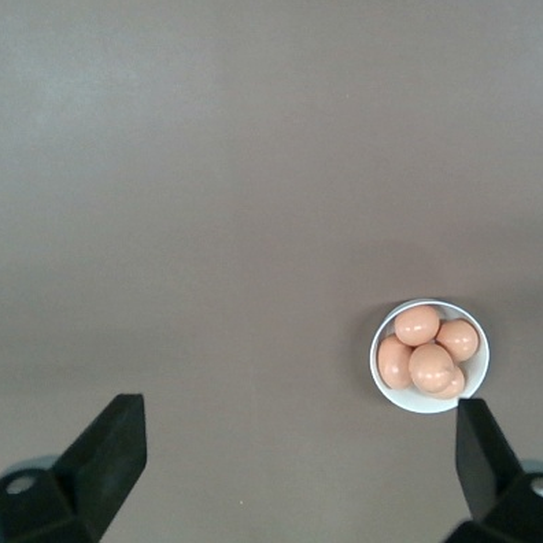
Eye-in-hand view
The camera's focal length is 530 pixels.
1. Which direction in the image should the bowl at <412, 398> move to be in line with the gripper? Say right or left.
left
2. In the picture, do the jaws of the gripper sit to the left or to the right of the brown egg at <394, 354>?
left
